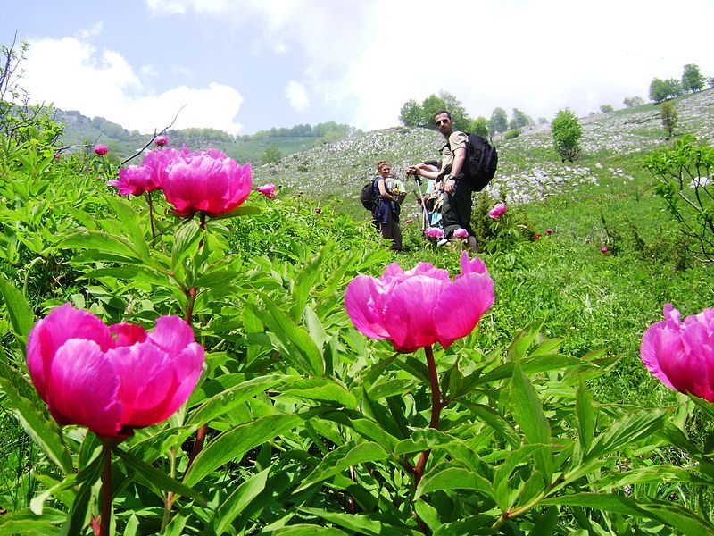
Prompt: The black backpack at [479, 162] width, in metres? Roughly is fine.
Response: 0.3 m.

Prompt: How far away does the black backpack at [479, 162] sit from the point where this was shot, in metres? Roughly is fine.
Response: 5.0 m.

